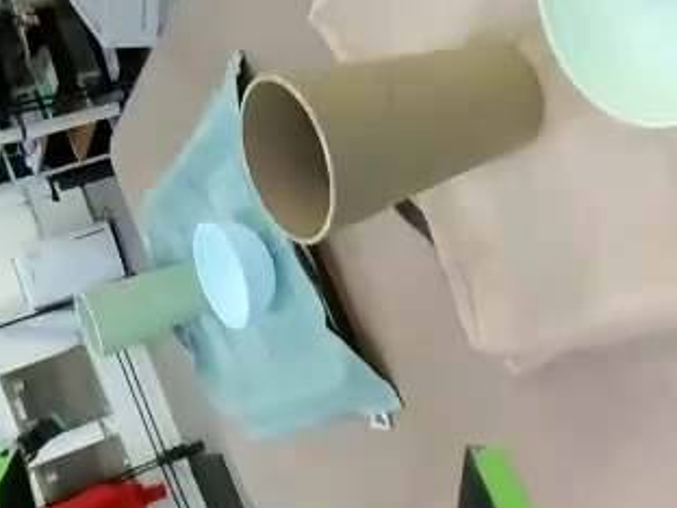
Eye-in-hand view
Query: Depth-wise, the spot at pixel (409, 374) or the spot at pixel (313, 200): which comes first?
Result: the spot at pixel (313, 200)
Query: Say whether the spot at pixel (502, 24) sits closer to the lens than the spot at pixel (79, 198) does. Answer yes or no.
Result: yes
Query: camera to the spot at pixel (552, 331) distance pls
Use centimetres.
Result: 47.2 cm
Query: For this image, determine the depth of the spot at pixel (228, 487). Use centimetres.
Result: 415.9 cm
